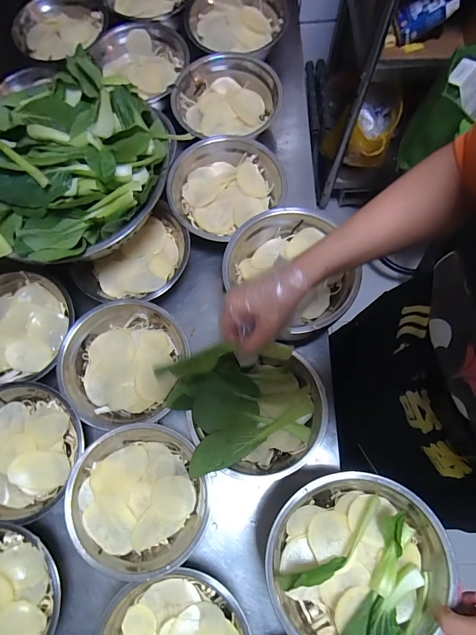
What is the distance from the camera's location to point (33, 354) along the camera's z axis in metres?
0.51

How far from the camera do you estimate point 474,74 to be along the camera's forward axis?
0.90 meters

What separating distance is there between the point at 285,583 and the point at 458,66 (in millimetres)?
1078

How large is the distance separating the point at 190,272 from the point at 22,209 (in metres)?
0.26

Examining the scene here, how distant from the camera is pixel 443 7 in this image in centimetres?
98.1

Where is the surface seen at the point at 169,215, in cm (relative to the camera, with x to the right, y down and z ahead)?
(-11.7, -15.8, 60.6)

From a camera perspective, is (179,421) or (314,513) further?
(179,421)

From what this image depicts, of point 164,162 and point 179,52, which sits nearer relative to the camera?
point 164,162

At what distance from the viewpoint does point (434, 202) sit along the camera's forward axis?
1.184 ft

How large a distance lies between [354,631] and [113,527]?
0.31 m

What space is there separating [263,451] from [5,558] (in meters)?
0.38

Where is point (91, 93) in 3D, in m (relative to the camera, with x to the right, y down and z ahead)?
(-0.198, -0.288, 0.507)

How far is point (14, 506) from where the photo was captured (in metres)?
0.43

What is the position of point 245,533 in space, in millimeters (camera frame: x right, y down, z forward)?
(10, 317, 446)

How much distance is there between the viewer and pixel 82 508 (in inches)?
16.52

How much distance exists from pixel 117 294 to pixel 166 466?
284mm

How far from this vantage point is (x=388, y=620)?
0.31 meters

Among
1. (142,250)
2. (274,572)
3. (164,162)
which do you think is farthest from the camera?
(142,250)

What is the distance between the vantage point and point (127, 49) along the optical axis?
29.61 inches

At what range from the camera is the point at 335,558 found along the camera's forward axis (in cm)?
32.9

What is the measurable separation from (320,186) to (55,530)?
146.5cm

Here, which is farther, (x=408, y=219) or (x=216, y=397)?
(x=216, y=397)

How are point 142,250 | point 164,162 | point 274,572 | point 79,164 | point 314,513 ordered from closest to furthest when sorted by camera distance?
point 274,572 < point 314,513 < point 79,164 < point 164,162 < point 142,250
